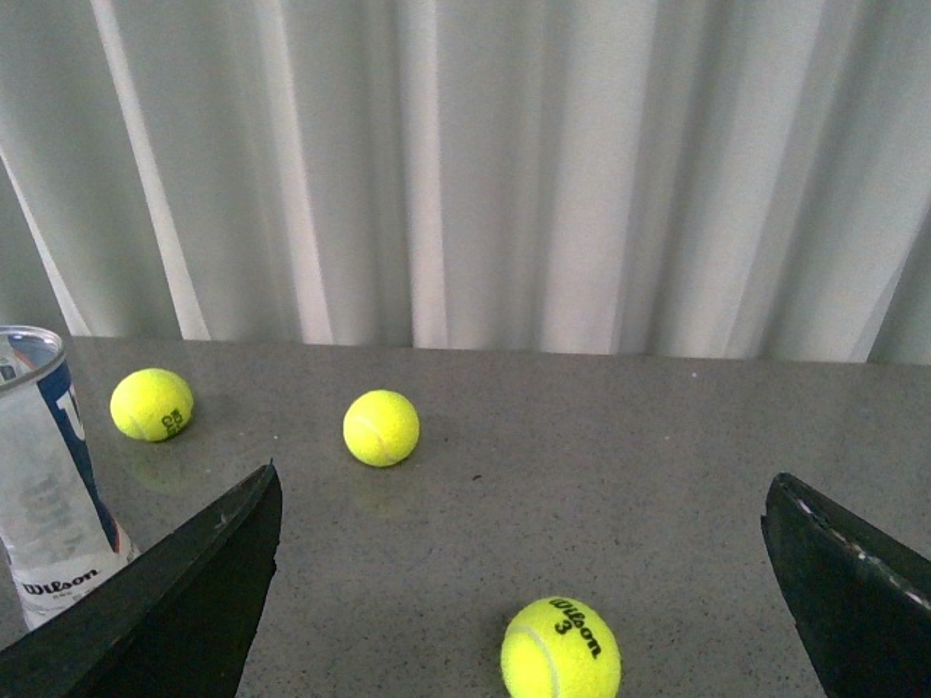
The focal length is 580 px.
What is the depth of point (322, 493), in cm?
50.2
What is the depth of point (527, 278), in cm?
71.7
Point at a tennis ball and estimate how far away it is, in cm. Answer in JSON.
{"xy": [559, 649], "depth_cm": 31.3}
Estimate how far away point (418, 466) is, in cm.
53.7
